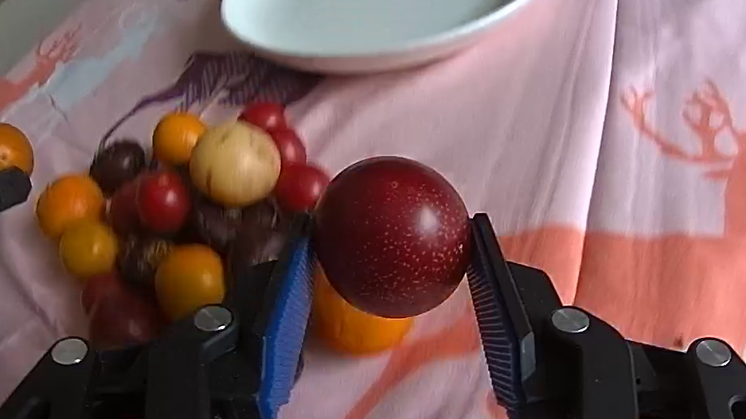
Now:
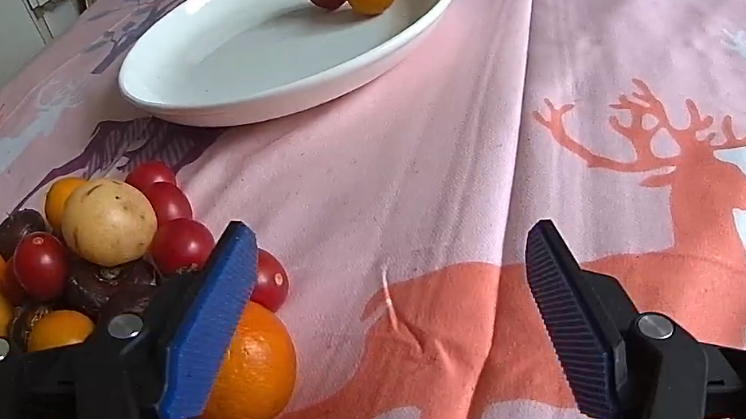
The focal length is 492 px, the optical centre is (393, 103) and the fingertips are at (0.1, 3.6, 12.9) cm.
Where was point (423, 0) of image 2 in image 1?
out of view
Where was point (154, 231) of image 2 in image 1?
[278, 174]
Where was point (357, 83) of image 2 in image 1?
[461, 44]
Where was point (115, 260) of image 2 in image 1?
[243, 200]
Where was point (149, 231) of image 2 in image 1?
[275, 174]
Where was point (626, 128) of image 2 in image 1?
[696, 123]
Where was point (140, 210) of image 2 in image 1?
[270, 155]
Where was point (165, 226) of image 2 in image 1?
[287, 169]
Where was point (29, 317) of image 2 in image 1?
[145, 250]
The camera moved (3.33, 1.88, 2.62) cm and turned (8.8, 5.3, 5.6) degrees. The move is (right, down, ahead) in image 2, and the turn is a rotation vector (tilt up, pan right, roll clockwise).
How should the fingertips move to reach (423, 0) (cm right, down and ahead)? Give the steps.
Same point in image 1: out of view, so can't triangulate
Depth ~ 34.9 cm
Right of the camera ~ 2.1 cm
Down from the camera ~ -7.5 cm
From the fingertips = (right, down, depth) - fingertips = (2.1, -7.5, 34.9) - (0.1, 3.6, 12.9) = (2.0, -11.1, 22.0) cm
Between the fingers? no
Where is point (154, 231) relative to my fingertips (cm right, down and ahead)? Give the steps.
Same point in image 1: (278, 174)
Lens distortion: too large to triangulate
Depth ~ 18.9 cm
Right of the camera ~ -10.4 cm
Down from the camera ~ 5.5 cm
From the fingertips = (right, down, depth) - fingertips = (-10.4, 5.5, 18.9) - (0.1, 3.6, 12.9) = (-10.5, 1.9, 6.0) cm
Between the fingers? no
